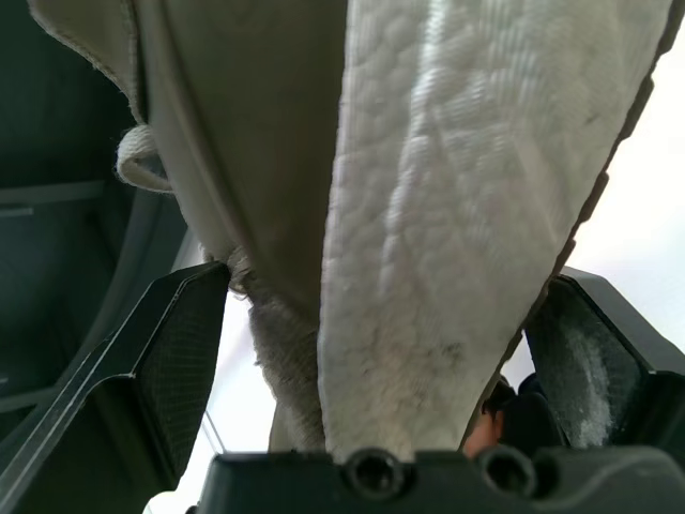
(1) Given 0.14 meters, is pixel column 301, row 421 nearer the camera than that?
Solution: yes
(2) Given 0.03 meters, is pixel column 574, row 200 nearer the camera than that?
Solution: no
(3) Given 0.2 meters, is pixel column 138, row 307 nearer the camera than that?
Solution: yes
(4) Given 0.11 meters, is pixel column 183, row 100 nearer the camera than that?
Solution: yes
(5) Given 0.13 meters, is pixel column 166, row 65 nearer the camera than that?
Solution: yes
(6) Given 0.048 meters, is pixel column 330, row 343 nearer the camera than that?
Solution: no
